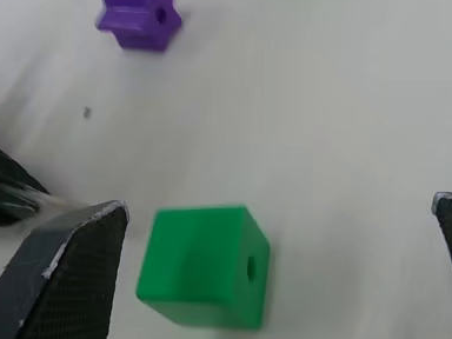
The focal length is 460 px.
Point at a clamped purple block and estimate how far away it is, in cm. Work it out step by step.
Location: (141, 17)
Edges: (99, 17), (180, 17)
Apparent span = 180 − 99 = 81 px
True span ≈ 4.1 cm
Distance from the camera = focal length × true span / apparent span = 460 × 4.1 / 81 = 23.3 cm
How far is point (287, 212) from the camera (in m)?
0.165
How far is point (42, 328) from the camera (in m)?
0.063
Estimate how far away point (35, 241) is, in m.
0.073
